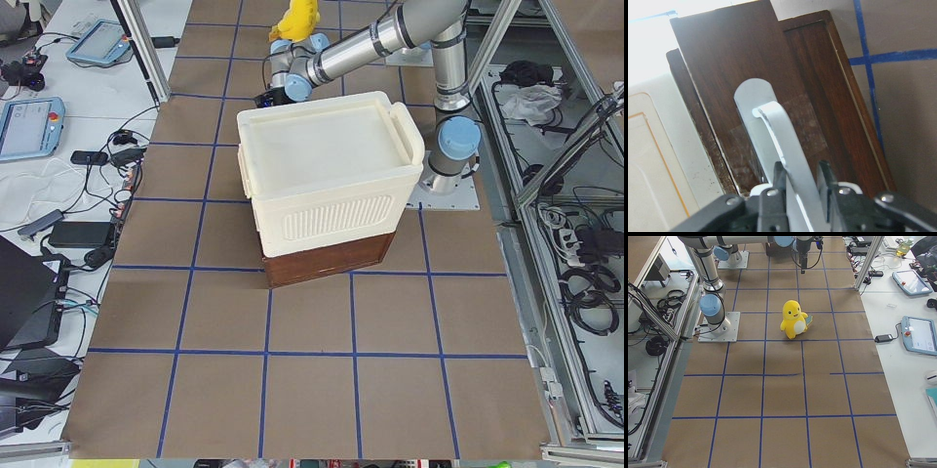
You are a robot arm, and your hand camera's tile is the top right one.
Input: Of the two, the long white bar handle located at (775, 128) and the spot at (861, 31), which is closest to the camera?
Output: long white bar handle located at (775, 128)
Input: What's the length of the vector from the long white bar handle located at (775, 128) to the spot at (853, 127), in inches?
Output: 7.0
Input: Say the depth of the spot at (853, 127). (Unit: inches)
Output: 11.6
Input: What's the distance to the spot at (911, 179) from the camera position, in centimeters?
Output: 28.3
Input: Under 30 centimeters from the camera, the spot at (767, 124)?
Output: yes
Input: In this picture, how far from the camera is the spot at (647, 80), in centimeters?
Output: 22.8
